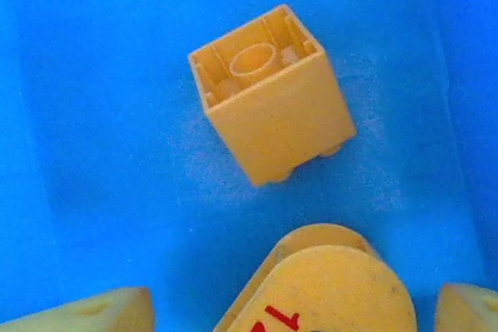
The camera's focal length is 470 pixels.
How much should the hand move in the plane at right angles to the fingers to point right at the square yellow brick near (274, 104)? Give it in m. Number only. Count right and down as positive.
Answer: [-0.005, -0.030]
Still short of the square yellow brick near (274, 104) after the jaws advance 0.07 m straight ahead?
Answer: no
